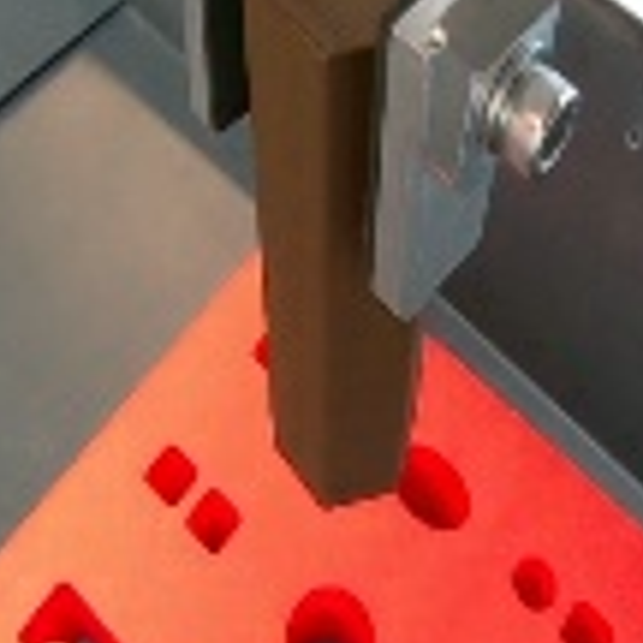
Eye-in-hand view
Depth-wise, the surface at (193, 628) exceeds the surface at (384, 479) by 0.170 m.
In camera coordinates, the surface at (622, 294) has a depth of 0.416 m.
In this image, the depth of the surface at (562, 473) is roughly 0.411 m.
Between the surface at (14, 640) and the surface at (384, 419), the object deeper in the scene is the surface at (14, 640).
